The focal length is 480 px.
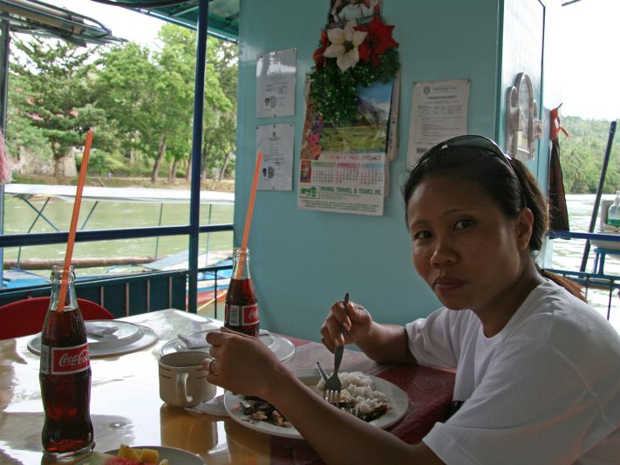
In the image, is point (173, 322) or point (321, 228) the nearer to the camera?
point (173, 322)

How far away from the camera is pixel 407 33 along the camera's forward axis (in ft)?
8.91

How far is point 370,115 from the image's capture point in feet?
9.40

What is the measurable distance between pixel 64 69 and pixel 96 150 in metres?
3.08

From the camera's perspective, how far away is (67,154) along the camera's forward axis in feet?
59.5

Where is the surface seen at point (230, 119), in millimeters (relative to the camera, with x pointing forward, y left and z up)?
(20848, 3406, 4830)

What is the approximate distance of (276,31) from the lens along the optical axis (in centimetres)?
333

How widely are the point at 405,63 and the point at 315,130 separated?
709 millimetres

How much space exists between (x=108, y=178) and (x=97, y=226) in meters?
4.56

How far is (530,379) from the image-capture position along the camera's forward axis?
2.32ft

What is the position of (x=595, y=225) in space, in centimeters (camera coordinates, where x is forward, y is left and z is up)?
(417, -247, 6)

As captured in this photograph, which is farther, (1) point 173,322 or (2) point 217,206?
(2) point 217,206

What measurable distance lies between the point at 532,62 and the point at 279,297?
2294mm

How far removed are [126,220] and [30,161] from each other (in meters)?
8.31

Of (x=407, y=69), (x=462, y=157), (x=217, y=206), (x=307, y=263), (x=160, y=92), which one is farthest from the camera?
(x=217, y=206)

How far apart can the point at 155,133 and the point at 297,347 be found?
801 inches

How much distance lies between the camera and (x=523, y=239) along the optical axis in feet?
3.12

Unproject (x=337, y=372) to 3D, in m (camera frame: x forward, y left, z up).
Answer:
(1.10, -0.06, -0.32)

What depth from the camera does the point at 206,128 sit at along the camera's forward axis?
68.0ft

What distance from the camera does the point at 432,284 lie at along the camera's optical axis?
3.07 feet

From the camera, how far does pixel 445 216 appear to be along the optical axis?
35.3 inches

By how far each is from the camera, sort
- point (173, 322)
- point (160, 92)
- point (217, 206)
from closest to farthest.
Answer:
point (173, 322), point (160, 92), point (217, 206)

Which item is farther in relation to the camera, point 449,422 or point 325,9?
point 325,9
